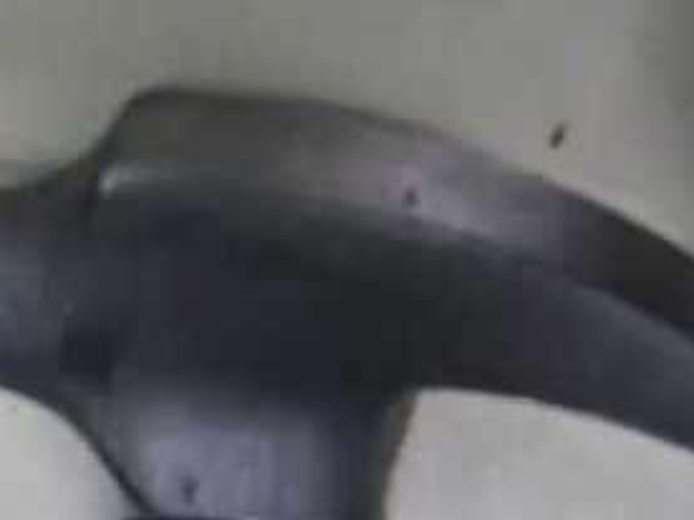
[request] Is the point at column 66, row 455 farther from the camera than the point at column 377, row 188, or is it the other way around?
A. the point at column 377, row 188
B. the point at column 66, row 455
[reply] B. the point at column 66, row 455
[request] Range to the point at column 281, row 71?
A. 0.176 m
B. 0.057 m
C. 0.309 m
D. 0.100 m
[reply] D. 0.100 m
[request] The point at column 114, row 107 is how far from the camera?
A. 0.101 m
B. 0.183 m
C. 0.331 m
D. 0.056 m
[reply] A. 0.101 m
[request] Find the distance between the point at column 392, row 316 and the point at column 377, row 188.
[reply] 0.011 m
